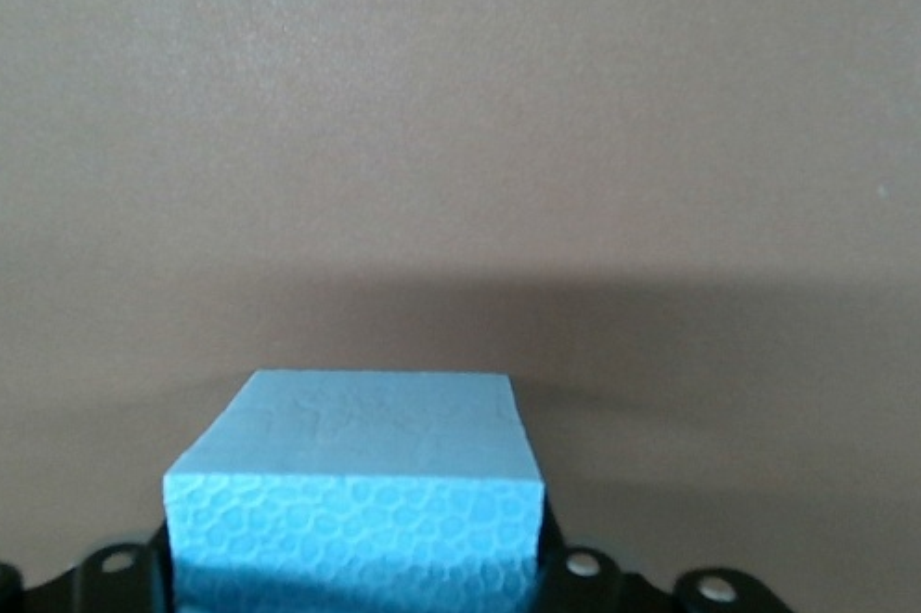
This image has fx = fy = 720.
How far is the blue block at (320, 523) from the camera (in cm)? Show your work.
True span ≈ 6.0 cm
Edge pixels: (168, 523), (541, 523)
Span in pixels = 541 - 168 = 373 px
Distance from the camera = focal length * true span / span in pixels = 720 * 6.0 / 373 = 11.6 cm
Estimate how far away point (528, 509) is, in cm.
11.5
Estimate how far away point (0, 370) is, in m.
0.172
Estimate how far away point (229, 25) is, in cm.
16.4
